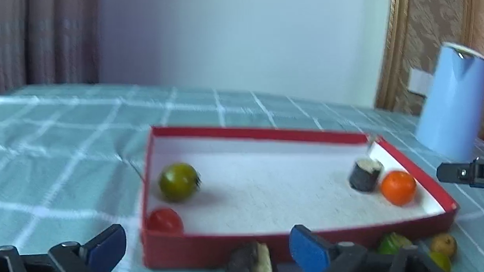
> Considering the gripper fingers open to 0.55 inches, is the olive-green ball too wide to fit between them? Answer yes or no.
yes
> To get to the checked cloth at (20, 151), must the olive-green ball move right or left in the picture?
left
